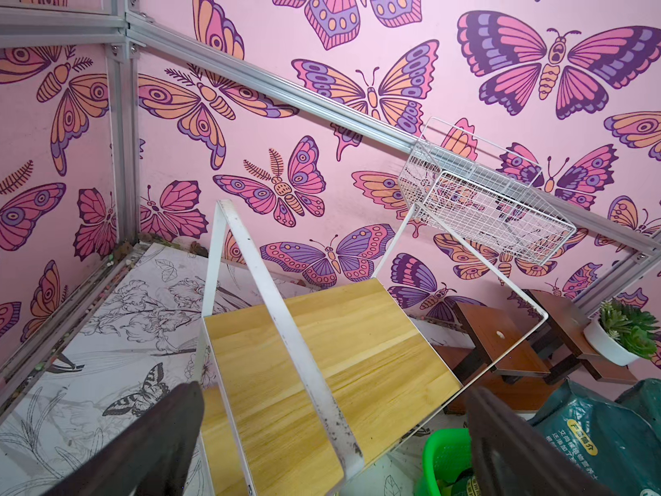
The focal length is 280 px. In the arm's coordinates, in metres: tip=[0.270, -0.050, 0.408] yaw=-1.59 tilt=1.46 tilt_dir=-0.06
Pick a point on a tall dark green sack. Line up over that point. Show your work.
Tall dark green sack: at (645, 460)
Spot straight below the gripper: below the image
Error right in the image ≈ 0.331 m
Error up in the image ≈ 0.055 m
Image right, in the arm's axes = (cos(yaw), sin(yaw)) = (cos(-1.59), sin(-1.59)) = (-0.019, -1.000)
Image up, in the arm's axes = (-sin(yaw), cos(yaw)) = (1.000, -0.019)
Move = error right * image right + error up * image up = 0.331 * (-0.019, -1.000) + 0.055 * (1.000, -0.019) = (0.049, -0.332) m
Target = tip + move = (0.270, -0.050) + (0.049, -0.332) = (0.319, -0.382) m
Length of the move = sqrt(0.049^2 + (-0.332)^2) = 0.336 m
Lined up to begin with (within 0.02 m)? 0.336 >= 0.02, so no
